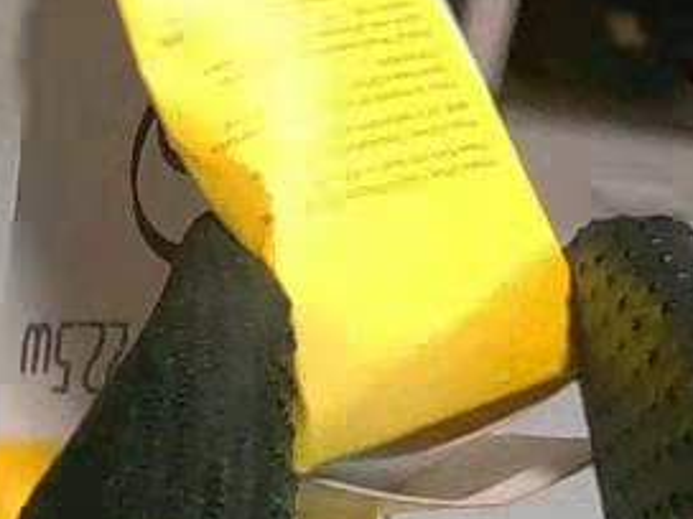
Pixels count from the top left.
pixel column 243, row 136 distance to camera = 11 centimetres
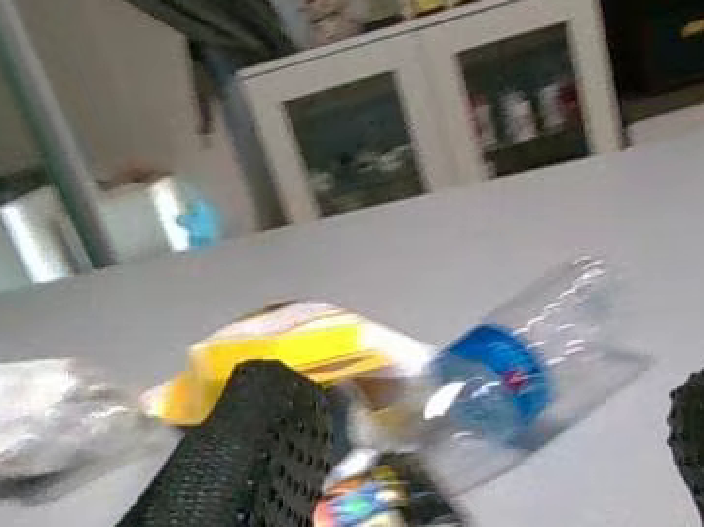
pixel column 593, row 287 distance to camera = 33 centimetres
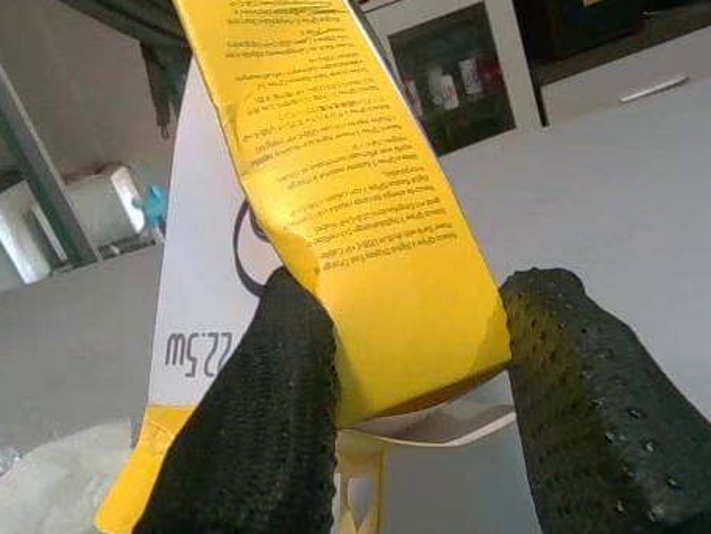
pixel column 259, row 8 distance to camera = 13 centimetres
